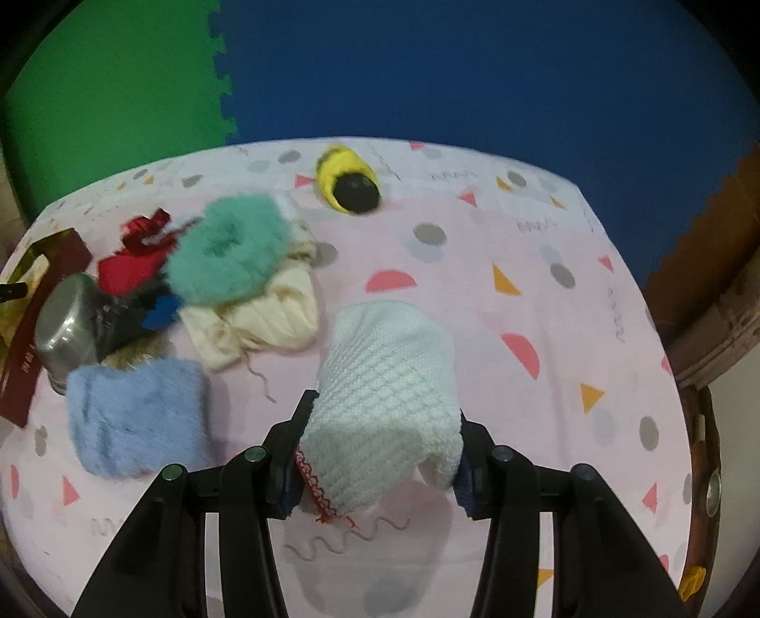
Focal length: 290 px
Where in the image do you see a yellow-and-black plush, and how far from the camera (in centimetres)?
(347,181), 25.7 centimeters
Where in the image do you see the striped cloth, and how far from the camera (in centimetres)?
no striped cloth in this image
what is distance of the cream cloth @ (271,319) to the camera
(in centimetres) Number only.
17.1
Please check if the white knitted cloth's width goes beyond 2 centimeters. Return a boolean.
true
